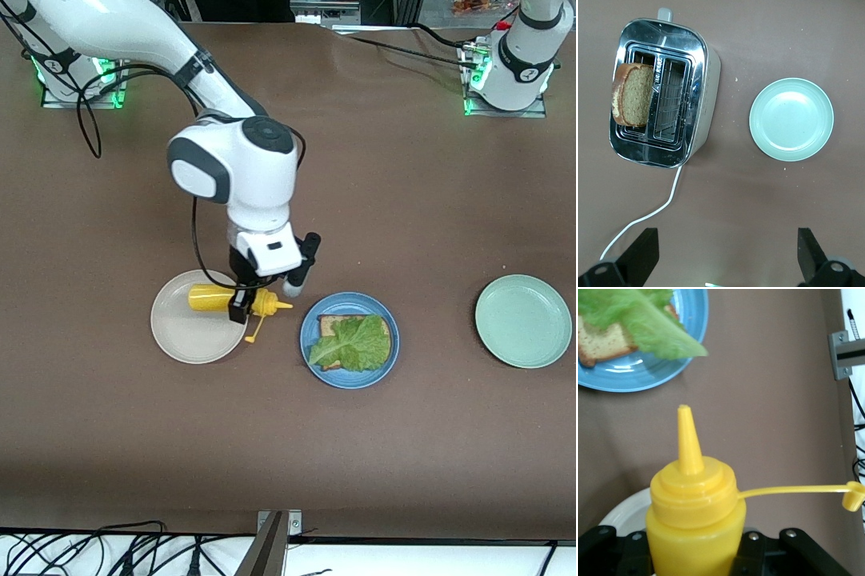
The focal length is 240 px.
Prompt: To center the toaster located at (662, 91) on the gripper's axis, what sideways and vertical motion is required?
Response: 13.0 centimetres to the left; 13.0 centimetres up

Prompt: what depth is the toaster located at (662, 91) at
Response: about 40.8 centimetres

